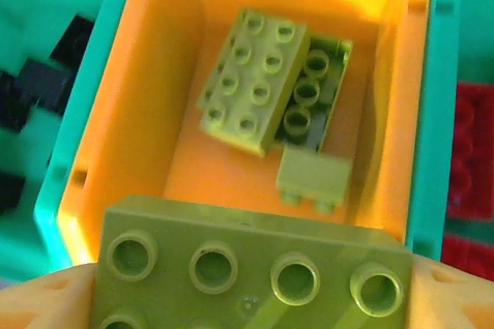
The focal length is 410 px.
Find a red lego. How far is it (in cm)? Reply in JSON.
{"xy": [474, 140], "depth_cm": 19.1}
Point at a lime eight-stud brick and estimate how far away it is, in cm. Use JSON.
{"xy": [207, 288], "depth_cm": 7.7}
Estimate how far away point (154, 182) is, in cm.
20.9
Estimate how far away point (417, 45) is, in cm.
15.0
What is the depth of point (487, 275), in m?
0.176
